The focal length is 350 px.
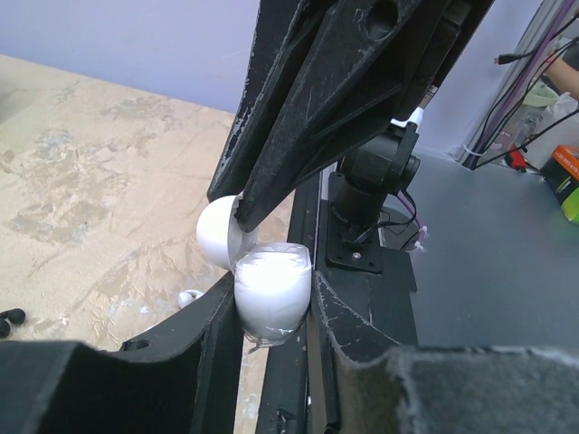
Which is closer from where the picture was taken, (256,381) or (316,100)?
(316,100)

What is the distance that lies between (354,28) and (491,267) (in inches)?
19.01

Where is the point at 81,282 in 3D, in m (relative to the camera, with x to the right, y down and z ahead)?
(-0.205, 0.060, 0.336)

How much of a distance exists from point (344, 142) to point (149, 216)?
1.110 feet

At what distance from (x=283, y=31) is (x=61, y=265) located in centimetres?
34.7

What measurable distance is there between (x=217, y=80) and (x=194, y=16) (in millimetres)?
110

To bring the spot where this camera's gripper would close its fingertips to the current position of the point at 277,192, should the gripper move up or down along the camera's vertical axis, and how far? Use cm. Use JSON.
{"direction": "up", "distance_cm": 3.4}

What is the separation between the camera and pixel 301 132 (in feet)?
0.357

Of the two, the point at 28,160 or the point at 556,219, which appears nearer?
the point at 28,160

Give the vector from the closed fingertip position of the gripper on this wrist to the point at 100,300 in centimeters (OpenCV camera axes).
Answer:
(-17.4, 5.1, 17.9)

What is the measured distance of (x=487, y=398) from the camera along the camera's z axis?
1.21 inches

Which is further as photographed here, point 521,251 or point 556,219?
point 556,219

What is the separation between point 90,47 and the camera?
65.2 cm

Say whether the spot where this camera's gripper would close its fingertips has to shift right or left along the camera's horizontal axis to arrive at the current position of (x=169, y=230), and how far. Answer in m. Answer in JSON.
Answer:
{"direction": "left", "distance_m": 0.139}

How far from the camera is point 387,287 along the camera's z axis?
1.347 feet

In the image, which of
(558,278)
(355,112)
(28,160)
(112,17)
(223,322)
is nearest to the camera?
(223,322)

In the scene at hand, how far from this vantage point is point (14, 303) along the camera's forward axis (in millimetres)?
306

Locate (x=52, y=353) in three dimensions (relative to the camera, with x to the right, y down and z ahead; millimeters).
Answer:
(-23, 12, 33)

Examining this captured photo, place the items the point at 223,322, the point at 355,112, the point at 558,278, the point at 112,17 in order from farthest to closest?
the point at 112,17 > the point at 558,278 > the point at 355,112 > the point at 223,322

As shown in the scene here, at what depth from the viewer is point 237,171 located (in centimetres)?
12.0

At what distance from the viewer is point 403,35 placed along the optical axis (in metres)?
0.111

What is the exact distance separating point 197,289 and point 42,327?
133mm

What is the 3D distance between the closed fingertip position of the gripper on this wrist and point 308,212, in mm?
355

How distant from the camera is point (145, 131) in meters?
0.554

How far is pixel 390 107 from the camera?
142 millimetres

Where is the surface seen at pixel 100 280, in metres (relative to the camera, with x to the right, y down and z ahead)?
(-0.190, 0.060, 0.342)

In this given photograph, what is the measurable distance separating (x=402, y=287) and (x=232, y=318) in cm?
35.1
